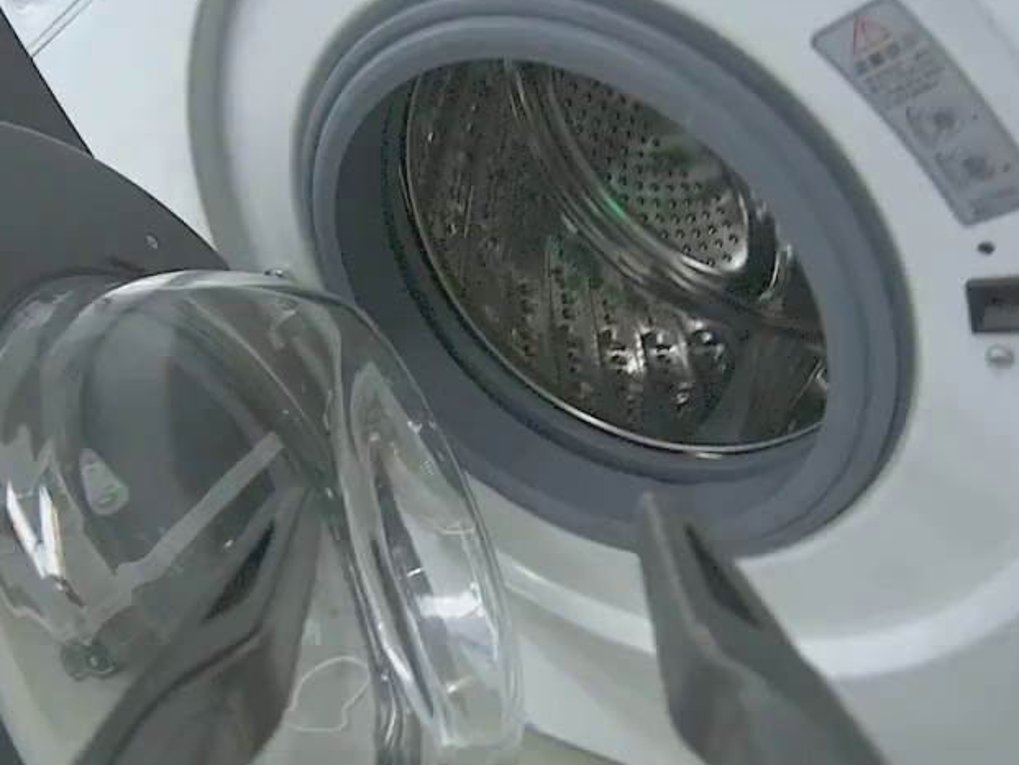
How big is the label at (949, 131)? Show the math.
Physical span ≈ 8.1 cm
Opposite edges: (851, 14), (1014, 209)
Span in pixels = √((1014 - 851)² + (209 - 14)²) = 254 px
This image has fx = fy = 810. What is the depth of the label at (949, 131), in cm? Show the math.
Distance from the camera = focal length × physical span / span in pixels = 810 × 8.1 / 254 = 25.8 cm
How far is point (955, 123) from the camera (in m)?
0.250
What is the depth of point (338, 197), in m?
0.459
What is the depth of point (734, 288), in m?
0.688
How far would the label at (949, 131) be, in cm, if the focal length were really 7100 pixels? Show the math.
Distance from the camera = focal length × physical span / span in pixels = 7100 × 8.1 / 254 = 226.4 cm
